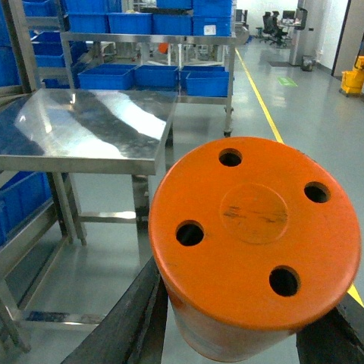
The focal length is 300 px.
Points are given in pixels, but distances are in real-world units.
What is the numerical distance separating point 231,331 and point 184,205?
29 millimetres

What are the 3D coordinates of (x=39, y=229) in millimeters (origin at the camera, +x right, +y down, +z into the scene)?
(-617, 207, 1345)

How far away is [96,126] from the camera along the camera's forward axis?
0.870 meters

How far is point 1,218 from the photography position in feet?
3.738

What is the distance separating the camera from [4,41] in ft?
3.606

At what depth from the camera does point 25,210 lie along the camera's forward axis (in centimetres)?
133.0

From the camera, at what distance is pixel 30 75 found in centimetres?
115.4

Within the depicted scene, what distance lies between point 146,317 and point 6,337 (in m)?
1.325

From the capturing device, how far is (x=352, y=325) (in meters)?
0.063

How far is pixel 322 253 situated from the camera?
6.2 cm

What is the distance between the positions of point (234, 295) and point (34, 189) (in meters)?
1.495

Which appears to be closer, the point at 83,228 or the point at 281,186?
the point at 281,186

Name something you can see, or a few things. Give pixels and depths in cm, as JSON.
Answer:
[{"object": "orange cap", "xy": [254, 243], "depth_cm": 6.2}]

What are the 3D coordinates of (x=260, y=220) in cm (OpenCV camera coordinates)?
(1.6, 0.8, 6.3)

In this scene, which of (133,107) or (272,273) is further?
(133,107)

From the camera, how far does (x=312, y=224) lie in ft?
0.206
